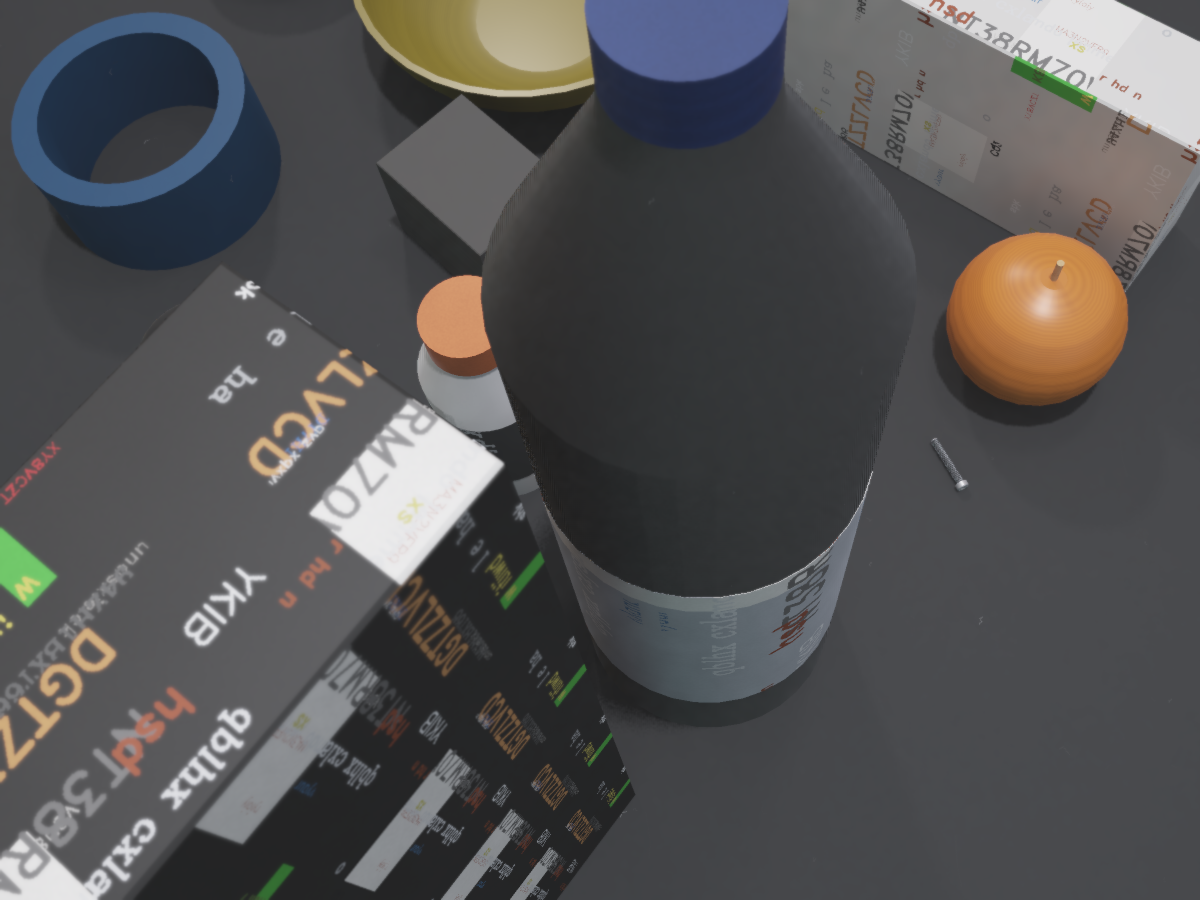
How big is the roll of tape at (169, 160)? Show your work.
Physical span: about 10.8 cm
Endpoints: (69, 38), (235, 240)
Apparent span = sqrt((235 - 69)^2 + (240 - 38)^2) = 261 px
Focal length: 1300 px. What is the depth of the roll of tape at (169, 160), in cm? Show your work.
Distance = focal length * physical span / apparent span = 1300 * 10.8 / 261 = 53.8 cm
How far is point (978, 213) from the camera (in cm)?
53.1
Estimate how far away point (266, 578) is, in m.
0.176
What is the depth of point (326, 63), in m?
0.593
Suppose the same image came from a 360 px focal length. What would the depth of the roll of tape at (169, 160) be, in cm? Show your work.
Distance = focal length * physical span / apparent span = 360 * 10.8 / 261 = 14.9 cm
